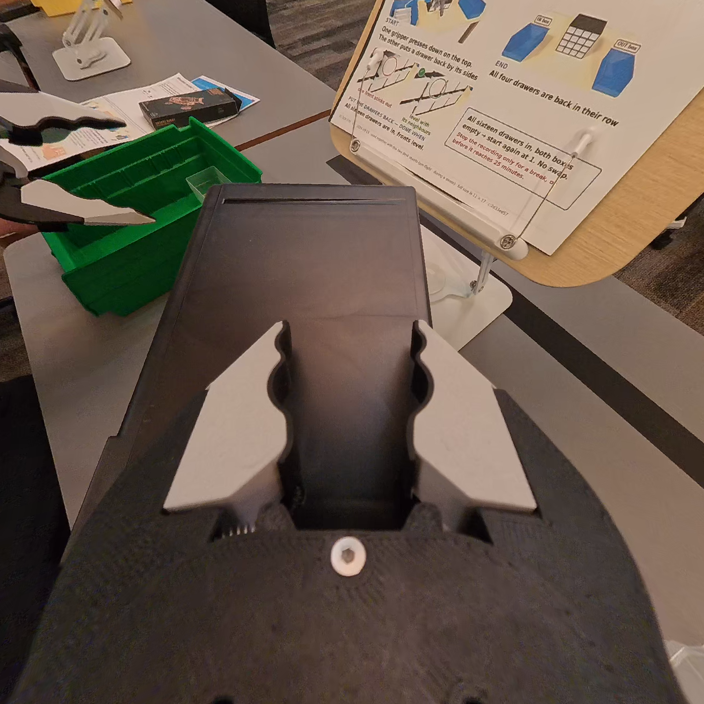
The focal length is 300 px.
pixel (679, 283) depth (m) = 1.259
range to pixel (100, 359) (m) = 0.405
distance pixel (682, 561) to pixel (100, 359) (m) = 0.705
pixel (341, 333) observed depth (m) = 0.160
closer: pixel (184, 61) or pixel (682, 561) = pixel (682, 561)
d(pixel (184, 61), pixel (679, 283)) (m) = 1.971
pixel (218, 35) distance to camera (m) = 0.874
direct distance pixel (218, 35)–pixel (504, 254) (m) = 1.176
